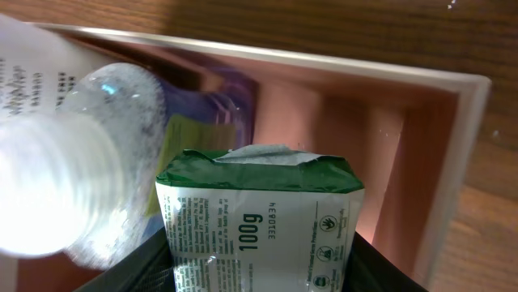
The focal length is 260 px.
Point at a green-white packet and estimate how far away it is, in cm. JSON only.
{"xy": [261, 202], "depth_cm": 6.6}
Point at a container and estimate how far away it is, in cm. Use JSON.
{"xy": [389, 116], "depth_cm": 15.1}
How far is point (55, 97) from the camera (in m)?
0.10
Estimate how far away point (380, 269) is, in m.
0.06
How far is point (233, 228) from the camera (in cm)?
6.9
